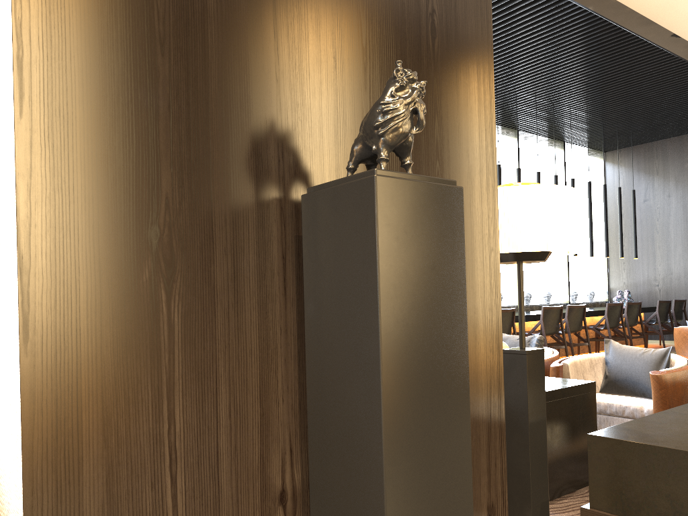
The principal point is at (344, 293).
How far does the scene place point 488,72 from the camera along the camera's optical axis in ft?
5.70

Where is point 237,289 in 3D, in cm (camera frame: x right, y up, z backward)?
(-22, 1, -121)

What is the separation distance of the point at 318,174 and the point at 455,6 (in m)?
0.72

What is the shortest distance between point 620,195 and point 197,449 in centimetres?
1093

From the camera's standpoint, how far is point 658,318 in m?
9.63

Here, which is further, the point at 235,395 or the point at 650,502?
the point at 650,502

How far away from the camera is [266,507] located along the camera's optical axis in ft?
4.07

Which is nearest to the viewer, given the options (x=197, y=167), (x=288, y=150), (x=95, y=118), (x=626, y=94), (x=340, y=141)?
(x=95, y=118)

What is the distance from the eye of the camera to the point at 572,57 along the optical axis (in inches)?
296

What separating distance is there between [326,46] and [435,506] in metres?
1.03

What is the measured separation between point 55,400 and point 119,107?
1.73 feet

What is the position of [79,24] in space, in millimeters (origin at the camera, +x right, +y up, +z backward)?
(-461, 469, -1038)

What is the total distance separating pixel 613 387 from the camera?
3659 millimetres

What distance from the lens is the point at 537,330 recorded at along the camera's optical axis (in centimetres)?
819

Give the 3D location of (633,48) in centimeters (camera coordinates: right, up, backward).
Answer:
(351, 297, -721)

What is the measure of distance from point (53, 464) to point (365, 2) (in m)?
1.22

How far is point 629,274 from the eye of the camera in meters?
12.2

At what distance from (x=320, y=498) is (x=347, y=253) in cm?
51

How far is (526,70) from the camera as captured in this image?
7.93 metres

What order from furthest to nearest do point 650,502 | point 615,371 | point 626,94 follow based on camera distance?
point 626,94 → point 615,371 → point 650,502

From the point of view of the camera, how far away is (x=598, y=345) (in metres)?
9.31

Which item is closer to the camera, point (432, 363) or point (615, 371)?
point (432, 363)

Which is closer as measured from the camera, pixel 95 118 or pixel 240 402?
pixel 95 118
